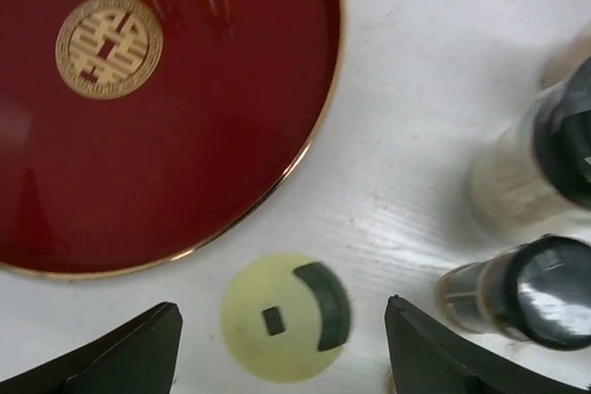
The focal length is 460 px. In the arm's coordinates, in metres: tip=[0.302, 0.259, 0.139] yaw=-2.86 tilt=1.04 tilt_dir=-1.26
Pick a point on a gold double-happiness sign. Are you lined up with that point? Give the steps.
Gold double-happiness sign: pixel (110, 47)
Spot straight below the gripper: (285, 312)
Error right in the picture ≈ -0.119 m
Error up in the picture ≈ 0.174 m
Picture right, in the arm's axes = (cos(yaw), sin(yaw)) = (cos(-2.86), sin(-2.86)) = (-0.961, -0.278)
Picture up, in the arm's axes = (-sin(yaw), cos(yaw)) = (0.278, -0.961)
Move = error right × picture right + error up × picture up = -0.119 × (-0.961, -0.278) + 0.174 × (0.278, -0.961) = (0.163, -0.134) m
New position = tip + move = (0.302, 0.259) + (0.163, -0.134) = (0.465, 0.125) m
Distance to move = √(0.163² + (-0.134)²) = 0.211 m
Lined up (within 0.02 m)? 0.211 ≥ 0.02, so no
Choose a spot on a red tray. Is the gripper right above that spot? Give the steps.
Red tray: pixel (29, 191)
Spot straight below the gripper: (285, 312)
Error right in the picture ≈ -0.168 m
Error up in the picture ≈ 0.081 m
Picture right, in the arm's axes = (cos(yaw), sin(yaw)) = (cos(-2.86), sin(-2.86)) = (-0.961, -0.278)
Picture up, in the arm's axes = (-sin(yaw), cos(yaw)) = (0.278, -0.961)
Move = error right × picture right + error up × picture up = -0.168 × (-0.961, -0.278) + 0.081 × (0.278, -0.961) = (0.184, -0.031) m
New position = tip + move = (0.302, 0.259) + (0.184, -0.031) = (0.486, 0.228) m
Distance to move = √(0.184² + (-0.031)²) = 0.187 m
Lined up (within 0.02 m)? 0.187 ≥ 0.02, so no
